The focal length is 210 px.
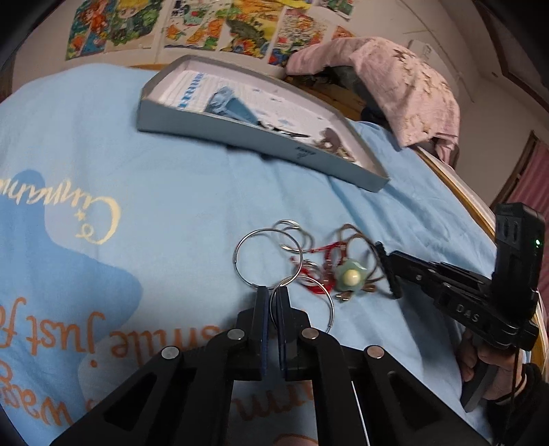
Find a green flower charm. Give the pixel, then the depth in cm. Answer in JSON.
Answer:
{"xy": [351, 277], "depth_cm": 13.7}

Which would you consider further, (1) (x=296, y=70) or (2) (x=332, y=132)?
(1) (x=296, y=70)

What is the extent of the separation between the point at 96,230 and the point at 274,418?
0.150 metres

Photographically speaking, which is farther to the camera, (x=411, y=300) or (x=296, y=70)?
(x=296, y=70)

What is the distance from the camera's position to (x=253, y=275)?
0.434 ft

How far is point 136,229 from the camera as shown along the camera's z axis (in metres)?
0.117

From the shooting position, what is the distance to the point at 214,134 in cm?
18.4

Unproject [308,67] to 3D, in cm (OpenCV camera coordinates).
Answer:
(16.2, -75.0, 68.9)

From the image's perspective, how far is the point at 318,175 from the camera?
0.243 metres

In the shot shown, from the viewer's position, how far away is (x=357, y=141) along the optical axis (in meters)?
0.356

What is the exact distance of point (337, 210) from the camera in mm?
212

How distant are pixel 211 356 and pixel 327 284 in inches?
4.13

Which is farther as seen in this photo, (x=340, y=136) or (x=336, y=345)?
(x=340, y=136)

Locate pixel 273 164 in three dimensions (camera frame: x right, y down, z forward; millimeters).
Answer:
(3, -82, 222)

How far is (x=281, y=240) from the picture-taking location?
0.531ft

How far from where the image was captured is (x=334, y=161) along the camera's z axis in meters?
0.233

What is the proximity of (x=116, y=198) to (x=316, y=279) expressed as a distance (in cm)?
15.6

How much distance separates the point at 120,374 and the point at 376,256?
208 millimetres

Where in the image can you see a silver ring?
[302, 304]
